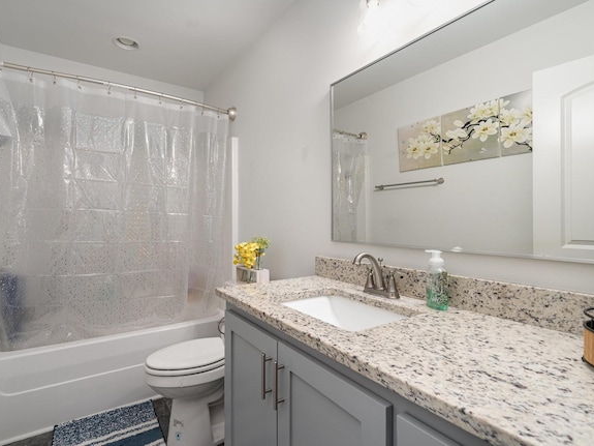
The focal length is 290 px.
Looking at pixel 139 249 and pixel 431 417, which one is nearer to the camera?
pixel 431 417

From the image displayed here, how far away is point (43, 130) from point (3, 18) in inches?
32.1

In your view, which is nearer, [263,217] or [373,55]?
[373,55]

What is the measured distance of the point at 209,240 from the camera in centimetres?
227

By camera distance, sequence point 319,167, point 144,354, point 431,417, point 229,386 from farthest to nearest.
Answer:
point 144,354
point 319,167
point 229,386
point 431,417

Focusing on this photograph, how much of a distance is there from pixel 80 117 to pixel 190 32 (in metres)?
0.92

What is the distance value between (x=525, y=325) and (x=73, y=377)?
88.6 inches

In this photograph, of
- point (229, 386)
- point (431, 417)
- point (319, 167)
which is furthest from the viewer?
point (319, 167)

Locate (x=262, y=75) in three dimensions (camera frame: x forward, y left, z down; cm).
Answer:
(205, 24, -103)

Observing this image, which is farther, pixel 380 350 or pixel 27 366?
pixel 27 366

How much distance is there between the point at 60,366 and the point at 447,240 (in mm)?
2172

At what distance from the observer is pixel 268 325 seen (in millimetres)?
963

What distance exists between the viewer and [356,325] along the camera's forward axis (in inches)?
44.9

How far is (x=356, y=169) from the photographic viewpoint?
137 cm

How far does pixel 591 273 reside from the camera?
0.75 m

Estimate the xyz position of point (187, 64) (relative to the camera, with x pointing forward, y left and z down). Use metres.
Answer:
(2.43, 0.92, -1.32)

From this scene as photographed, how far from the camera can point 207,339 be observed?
1.79 m

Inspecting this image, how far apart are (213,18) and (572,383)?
2306 mm

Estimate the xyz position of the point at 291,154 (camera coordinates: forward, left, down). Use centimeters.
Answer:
(179, 3, -42)

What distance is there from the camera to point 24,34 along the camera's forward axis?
200cm

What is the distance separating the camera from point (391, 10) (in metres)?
1.21

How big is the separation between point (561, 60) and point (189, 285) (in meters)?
2.27

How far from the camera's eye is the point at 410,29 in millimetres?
1145
